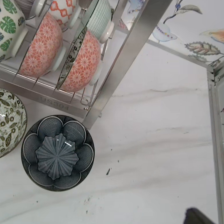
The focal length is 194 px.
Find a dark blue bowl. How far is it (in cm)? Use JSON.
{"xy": [57, 153], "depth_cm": 34.5}
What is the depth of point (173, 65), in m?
0.545
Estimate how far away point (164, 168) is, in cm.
40.1
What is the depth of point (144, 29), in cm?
19.7
